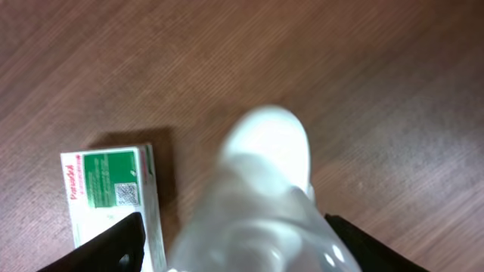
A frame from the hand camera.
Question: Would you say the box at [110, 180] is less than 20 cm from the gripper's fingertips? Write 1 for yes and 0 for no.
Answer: 1

